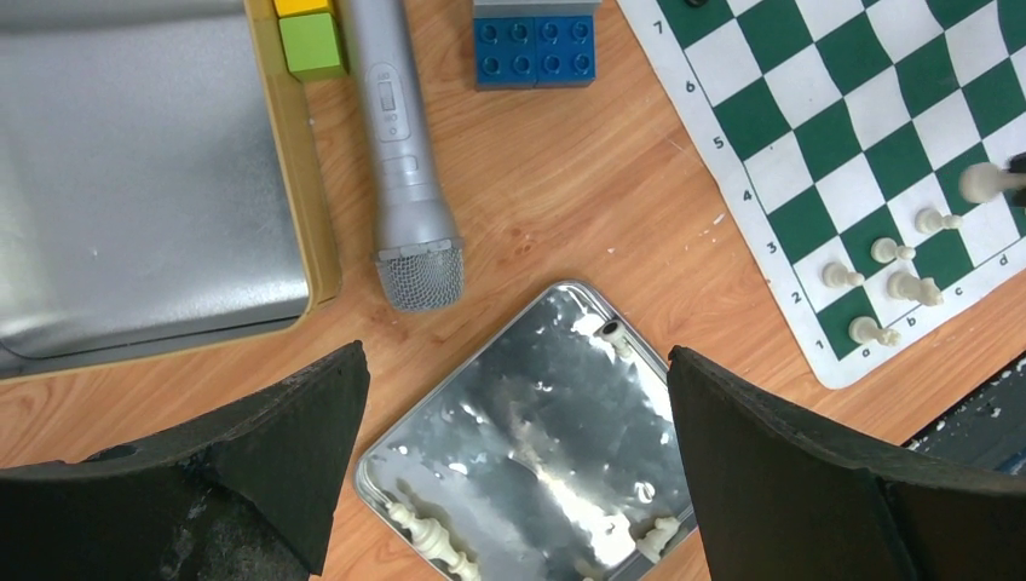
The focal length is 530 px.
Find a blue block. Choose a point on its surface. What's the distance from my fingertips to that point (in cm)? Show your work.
Where the fingertips would meet: at (517, 357), depth ~ 14.9 cm
Blue block: at (564, 30), depth ~ 27.2 cm
Ahead = object depth - fingertip depth = 27.2 - 14.9 = 12.3 cm
Right of the fingertips ~ 2.3 cm
Down from the fingertips ~ -15.6 cm
Distance = sqrt(ahead**2 + right**2 + down**2) = sqrt(12.3**2 + 2.3**2 + (-15.6)**2) = 20.0 cm
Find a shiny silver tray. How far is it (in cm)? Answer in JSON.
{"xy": [529, 456], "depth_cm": 32.7}
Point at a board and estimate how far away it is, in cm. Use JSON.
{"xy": [846, 97], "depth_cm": 31.5}
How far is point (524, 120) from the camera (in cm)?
29.7
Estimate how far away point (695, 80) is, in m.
0.304
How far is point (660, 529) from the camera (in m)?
0.339
